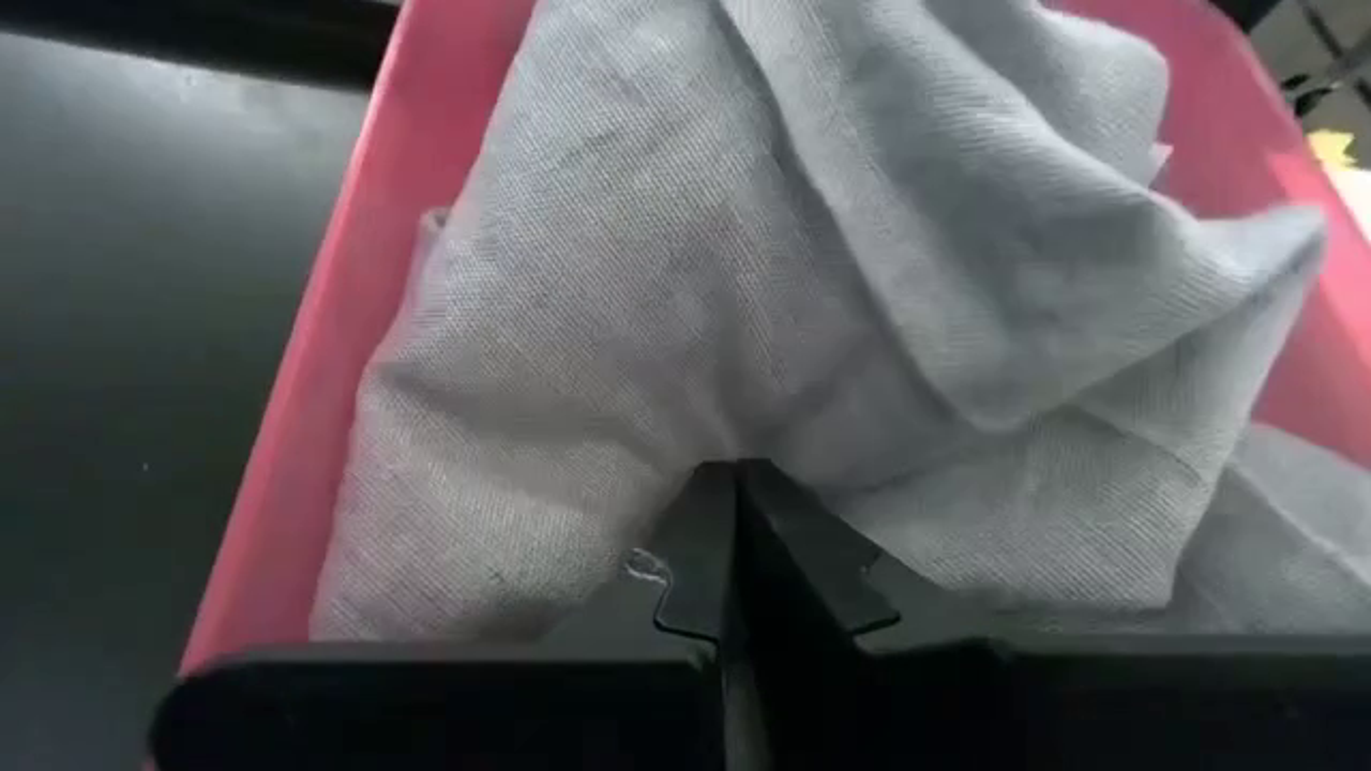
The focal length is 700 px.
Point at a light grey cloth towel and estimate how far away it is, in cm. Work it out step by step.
Location: (817, 253)
Opposite edges: (399, 319), (1292, 319)
Apparent span = 1292 - 399 = 893 px
Real span: about 11.9 cm
Depth = focal length * real span / apparent span = 700 * 11.9 / 893 = 9.3 cm
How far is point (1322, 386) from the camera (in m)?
0.14
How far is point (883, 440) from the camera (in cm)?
9.8
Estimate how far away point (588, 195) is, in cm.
9.0
